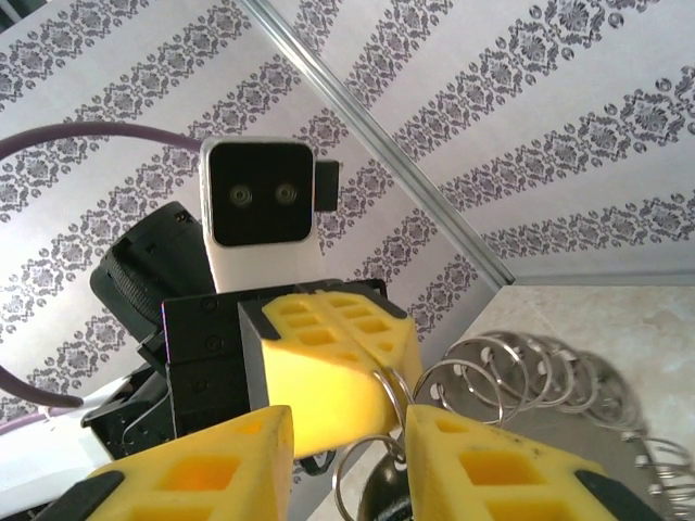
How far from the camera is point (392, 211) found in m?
0.867

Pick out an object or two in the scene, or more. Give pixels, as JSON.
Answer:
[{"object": "wire", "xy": [387, 386]}]

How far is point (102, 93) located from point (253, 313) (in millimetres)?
770

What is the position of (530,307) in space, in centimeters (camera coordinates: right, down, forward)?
(31.4, 7.3, 73.2)

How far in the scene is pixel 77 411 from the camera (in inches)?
11.45

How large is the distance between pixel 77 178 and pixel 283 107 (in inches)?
15.03

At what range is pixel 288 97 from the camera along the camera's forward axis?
819mm

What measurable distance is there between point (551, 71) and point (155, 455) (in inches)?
21.94

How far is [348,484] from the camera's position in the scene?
0.731 metres

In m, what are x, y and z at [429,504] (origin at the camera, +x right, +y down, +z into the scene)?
(0.014, 0.040, 0.070)

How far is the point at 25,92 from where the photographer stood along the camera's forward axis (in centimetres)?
69.6

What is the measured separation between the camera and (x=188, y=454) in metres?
0.071

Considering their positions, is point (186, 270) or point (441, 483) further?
point (186, 270)

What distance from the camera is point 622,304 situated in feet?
1.878

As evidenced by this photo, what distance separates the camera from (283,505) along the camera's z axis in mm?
85

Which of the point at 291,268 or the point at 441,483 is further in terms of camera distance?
the point at 291,268

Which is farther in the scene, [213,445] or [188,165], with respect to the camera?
[188,165]

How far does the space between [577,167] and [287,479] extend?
23.49 inches
